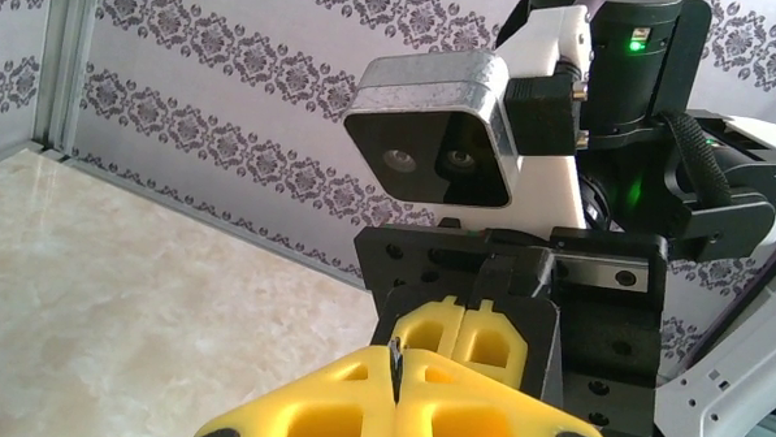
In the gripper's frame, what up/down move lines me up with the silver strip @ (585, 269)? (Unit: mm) 20 mm down
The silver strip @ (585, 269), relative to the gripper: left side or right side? right
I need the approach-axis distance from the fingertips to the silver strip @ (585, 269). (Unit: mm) 63 mm
